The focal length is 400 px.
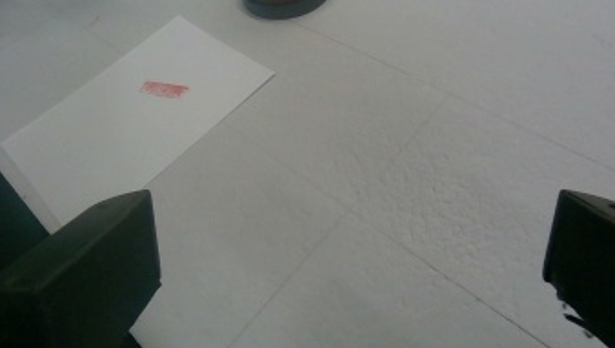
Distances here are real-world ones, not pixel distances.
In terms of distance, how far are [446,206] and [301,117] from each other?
0.095 metres

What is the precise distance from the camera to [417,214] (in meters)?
0.188

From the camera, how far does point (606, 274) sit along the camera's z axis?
7.2 cm

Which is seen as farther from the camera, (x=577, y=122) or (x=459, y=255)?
(x=577, y=122)

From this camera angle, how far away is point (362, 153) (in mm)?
210

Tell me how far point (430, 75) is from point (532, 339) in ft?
0.486

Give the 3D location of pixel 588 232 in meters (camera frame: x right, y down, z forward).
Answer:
(0.055, 0.011, 0.076)

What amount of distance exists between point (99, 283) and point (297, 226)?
127 mm

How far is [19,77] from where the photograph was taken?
0.288m

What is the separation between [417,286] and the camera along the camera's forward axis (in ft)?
0.556

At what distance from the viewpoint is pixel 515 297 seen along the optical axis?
16.1 cm

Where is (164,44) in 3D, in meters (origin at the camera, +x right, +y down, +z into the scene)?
(-0.101, -0.092, 0.283)

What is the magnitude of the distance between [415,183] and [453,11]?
134 mm

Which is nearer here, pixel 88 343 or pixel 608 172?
pixel 88 343

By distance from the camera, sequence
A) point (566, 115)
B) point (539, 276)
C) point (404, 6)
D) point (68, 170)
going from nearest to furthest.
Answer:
point (539, 276) < point (566, 115) < point (68, 170) < point (404, 6)

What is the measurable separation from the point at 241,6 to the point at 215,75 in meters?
0.071

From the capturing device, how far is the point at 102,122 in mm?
251

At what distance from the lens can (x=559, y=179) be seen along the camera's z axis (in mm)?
186

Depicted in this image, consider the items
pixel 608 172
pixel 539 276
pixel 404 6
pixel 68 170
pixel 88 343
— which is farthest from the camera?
pixel 404 6

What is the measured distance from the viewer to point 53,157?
24.1cm

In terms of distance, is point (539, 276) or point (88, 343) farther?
point (539, 276)

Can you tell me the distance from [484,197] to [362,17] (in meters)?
0.151

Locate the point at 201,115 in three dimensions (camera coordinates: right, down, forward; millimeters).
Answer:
(-65, -35, 242)
